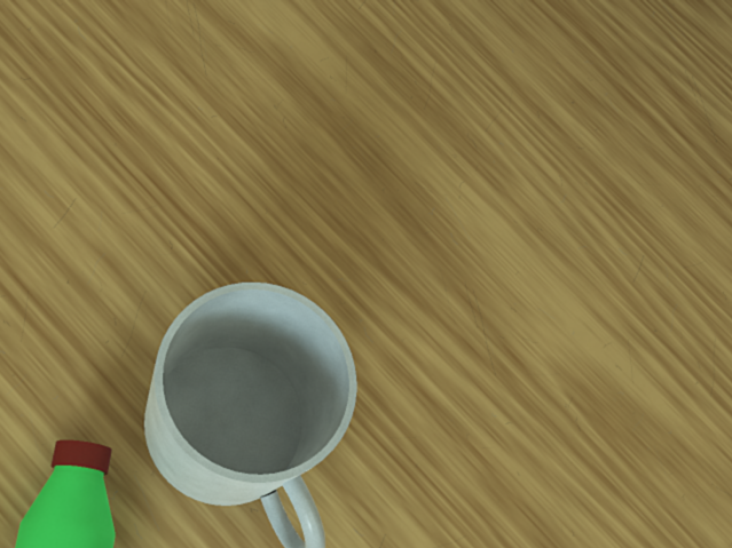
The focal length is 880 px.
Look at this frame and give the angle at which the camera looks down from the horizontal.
64 deg
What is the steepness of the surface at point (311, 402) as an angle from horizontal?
89 deg
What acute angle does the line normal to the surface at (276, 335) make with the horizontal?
1 deg
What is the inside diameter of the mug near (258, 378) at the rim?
9.0 centimeters
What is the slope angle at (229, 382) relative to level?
0 deg
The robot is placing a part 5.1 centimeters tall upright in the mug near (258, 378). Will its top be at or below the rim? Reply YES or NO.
YES
